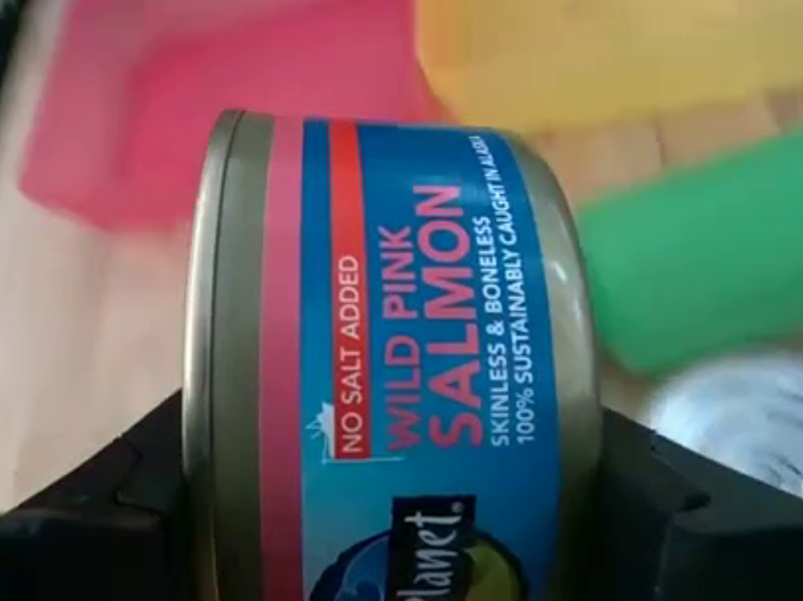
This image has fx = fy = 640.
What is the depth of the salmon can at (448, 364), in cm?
6.9
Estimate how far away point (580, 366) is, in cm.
6.9
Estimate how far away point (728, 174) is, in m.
0.23
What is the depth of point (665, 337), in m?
0.23
